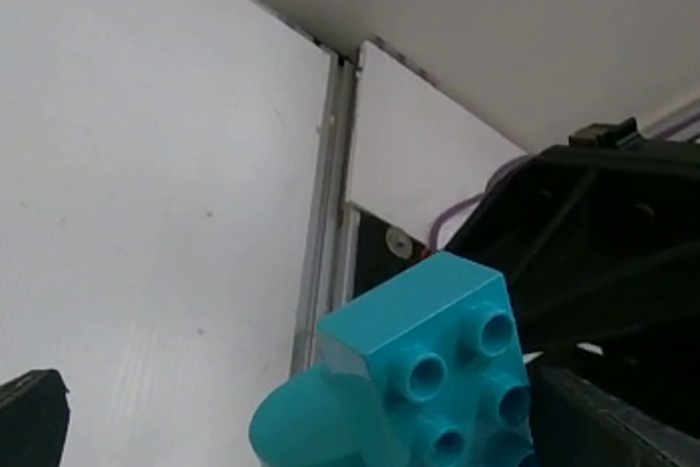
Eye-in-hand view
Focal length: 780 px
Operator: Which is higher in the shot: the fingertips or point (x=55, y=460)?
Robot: The fingertips.
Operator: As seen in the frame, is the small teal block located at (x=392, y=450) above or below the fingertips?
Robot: Below.
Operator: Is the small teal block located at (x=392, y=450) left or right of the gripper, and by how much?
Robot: 19 millimeters to the right.
